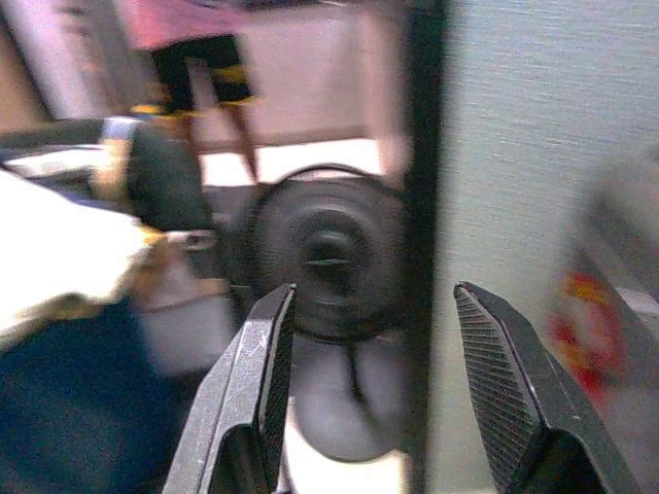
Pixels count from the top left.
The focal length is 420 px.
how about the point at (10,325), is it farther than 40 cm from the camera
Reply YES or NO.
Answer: NO
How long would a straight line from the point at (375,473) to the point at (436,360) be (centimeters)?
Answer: Around 41.4 cm
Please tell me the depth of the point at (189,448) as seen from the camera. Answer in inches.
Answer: Around 2.6 in
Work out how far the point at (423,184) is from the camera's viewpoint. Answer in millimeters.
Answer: Around 397 mm
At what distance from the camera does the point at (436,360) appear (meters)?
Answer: Around 0.523 m
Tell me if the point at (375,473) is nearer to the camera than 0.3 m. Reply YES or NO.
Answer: NO
